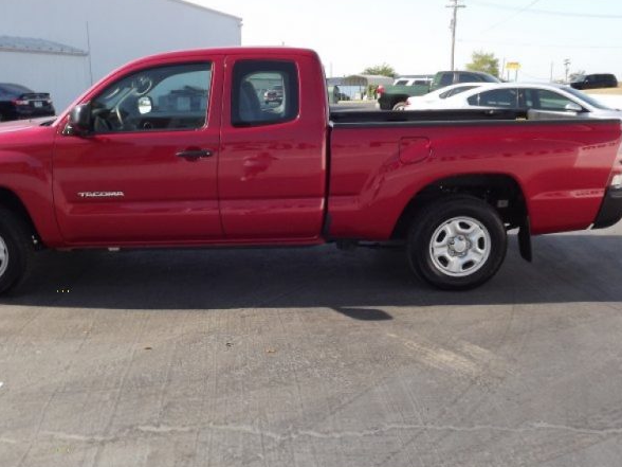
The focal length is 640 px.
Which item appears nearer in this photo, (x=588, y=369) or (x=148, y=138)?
(x=588, y=369)

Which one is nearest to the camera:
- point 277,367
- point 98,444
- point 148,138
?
point 98,444

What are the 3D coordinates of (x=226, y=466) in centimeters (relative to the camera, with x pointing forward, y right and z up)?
(300, -40, -111)

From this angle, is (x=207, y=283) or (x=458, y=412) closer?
(x=458, y=412)

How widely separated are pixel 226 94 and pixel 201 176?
0.67m

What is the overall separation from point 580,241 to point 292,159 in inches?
153

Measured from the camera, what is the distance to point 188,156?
4858 millimetres

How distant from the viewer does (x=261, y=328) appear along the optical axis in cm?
463

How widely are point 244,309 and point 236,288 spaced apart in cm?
53

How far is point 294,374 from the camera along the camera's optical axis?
394 centimetres

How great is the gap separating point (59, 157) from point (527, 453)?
382 centimetres

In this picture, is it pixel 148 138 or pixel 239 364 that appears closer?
pixel 239 364

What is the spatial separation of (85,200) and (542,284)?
3947mm

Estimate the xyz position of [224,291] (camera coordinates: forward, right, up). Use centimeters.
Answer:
(541, -74, -50)

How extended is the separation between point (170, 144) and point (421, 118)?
307 centimetres

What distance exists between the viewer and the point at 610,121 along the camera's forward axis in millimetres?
5356

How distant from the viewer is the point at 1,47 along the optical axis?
23.4m

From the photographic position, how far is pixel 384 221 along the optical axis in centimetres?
524

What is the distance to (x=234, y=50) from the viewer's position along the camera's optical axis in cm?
505

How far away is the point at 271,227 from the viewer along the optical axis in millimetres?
5127

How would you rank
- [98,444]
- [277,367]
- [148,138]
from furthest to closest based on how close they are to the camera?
1. [148,138]
2. [277,367]
3. [98,444]

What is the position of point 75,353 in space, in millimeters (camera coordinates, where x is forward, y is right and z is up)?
(4188, -1585, -805)

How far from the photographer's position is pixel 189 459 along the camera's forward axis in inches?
120
